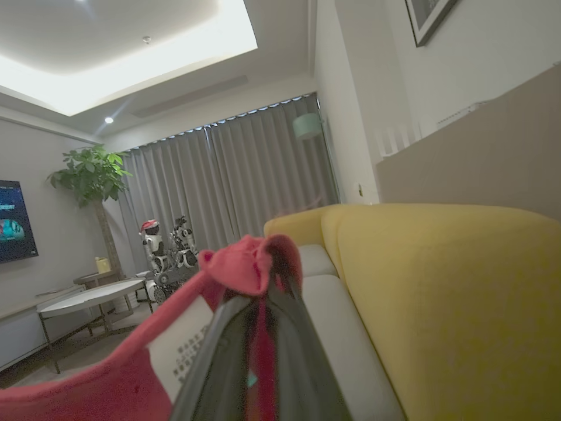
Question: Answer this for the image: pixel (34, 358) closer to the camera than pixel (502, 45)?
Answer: No.

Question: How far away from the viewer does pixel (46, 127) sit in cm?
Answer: 305 centimetres.

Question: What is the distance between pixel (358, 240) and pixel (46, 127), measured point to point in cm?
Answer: 369 centimetres.

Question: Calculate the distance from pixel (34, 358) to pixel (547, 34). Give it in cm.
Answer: 361 centimetres.

